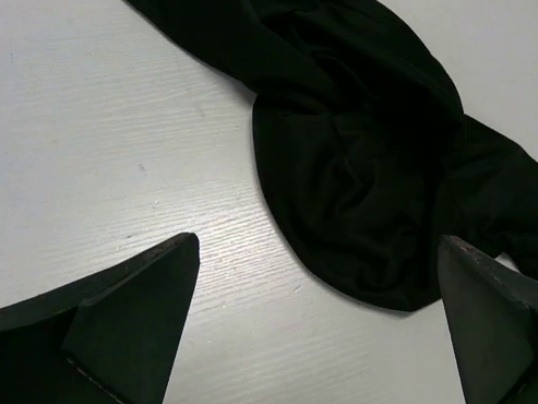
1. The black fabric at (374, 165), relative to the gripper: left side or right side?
right
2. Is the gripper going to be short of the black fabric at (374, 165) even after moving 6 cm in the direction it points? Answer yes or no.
yes
